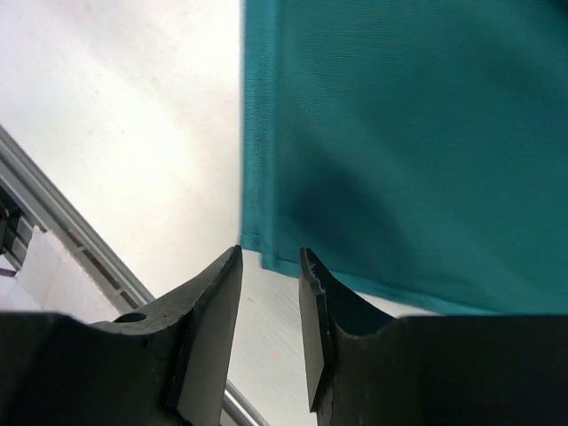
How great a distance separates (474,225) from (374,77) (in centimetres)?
7.5

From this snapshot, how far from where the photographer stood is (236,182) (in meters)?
0.193

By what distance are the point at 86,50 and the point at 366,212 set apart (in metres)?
0.195

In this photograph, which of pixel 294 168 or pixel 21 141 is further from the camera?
pixel 21 141

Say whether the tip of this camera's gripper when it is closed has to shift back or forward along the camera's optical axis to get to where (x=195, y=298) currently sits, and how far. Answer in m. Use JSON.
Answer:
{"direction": "back", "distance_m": 0.061}

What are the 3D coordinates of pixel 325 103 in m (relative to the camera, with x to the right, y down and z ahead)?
(0.019, -0.052, 0.158)

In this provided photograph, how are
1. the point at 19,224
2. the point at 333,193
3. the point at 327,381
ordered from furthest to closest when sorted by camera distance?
the point at 19,224 > the point at 333,193 > the point at 327,381

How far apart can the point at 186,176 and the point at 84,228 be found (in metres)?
0.122

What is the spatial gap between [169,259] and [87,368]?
0.672 ft

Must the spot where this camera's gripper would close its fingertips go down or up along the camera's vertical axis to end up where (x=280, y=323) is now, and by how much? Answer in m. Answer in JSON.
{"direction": "down", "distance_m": 0.047}

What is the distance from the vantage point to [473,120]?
134 mm

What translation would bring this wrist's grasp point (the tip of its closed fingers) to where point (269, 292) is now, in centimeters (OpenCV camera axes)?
(-0.3, 2.8, 5.8)

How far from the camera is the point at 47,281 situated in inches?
12.43

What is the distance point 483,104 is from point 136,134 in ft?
0.615

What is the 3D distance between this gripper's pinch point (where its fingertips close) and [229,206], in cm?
6.1

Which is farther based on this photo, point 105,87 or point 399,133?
point 105,87

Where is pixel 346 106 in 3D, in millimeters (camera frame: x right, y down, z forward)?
(28, -49, 154)

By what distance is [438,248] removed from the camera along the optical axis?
154 mm

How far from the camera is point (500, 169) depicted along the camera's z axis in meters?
0.135

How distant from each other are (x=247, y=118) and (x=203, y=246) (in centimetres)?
8.6

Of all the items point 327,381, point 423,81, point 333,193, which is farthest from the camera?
point 333,193

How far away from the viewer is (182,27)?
177mm

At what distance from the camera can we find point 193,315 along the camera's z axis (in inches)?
3.06

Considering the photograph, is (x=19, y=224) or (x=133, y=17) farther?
(x=19, y=224)

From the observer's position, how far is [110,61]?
20.5cm

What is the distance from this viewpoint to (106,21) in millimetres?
198

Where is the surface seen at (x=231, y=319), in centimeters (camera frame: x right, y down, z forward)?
(-1.9, 3.6, 12.3)
